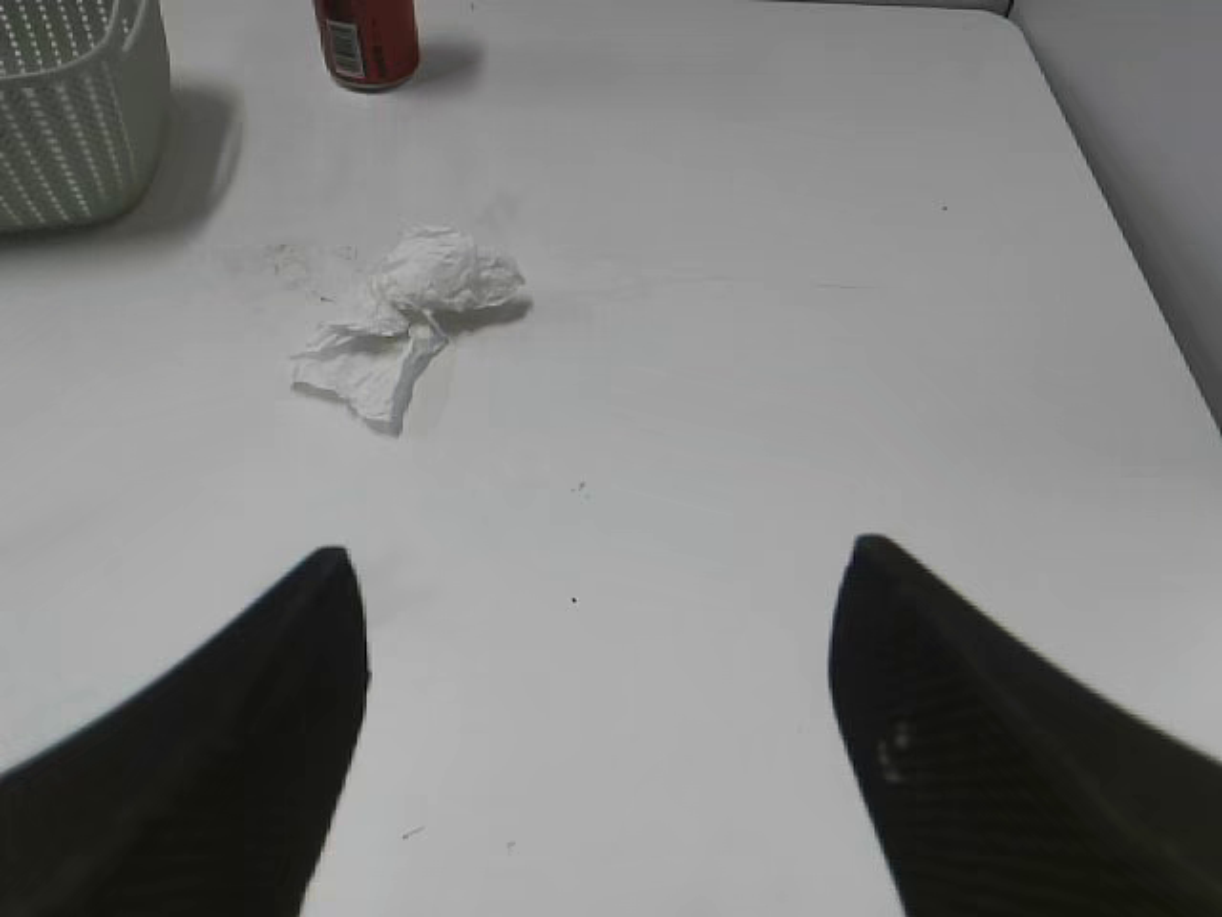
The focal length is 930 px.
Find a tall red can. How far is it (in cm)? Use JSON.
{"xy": [363, 39], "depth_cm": 50.4}
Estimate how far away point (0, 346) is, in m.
0.409
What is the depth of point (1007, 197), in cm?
50.2
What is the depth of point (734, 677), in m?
0.328
